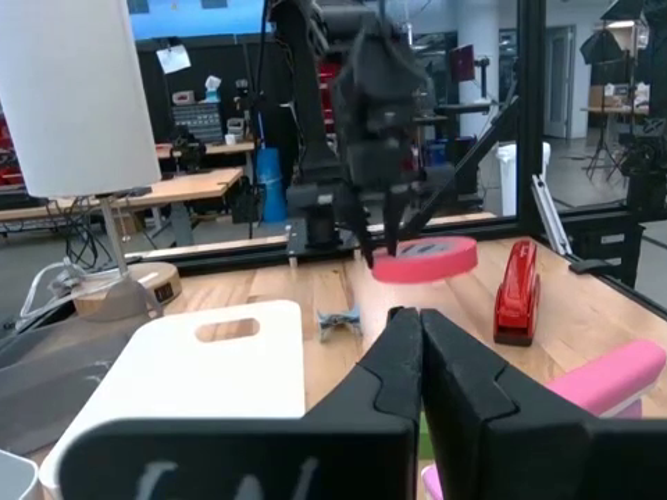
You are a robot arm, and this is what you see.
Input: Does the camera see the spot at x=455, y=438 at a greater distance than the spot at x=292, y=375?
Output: No.
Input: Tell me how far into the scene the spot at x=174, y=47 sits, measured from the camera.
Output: The camera is 4357 millimetres from the spot at x=174, y=47.
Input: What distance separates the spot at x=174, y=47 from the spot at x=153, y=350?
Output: Best guess: 4603 millimetres.
